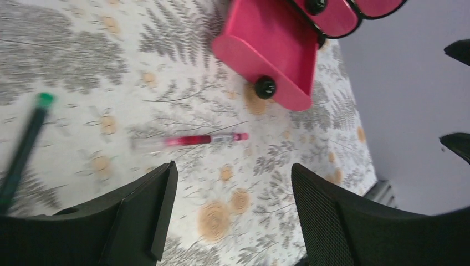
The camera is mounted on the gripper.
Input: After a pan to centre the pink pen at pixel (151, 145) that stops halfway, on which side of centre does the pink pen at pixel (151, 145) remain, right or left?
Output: left
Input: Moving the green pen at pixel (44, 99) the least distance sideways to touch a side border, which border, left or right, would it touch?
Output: left
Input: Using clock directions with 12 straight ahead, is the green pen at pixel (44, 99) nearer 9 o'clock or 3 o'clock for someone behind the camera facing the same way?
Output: 9 o'clock
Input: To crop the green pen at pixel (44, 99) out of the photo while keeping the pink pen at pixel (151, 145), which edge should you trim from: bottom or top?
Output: top
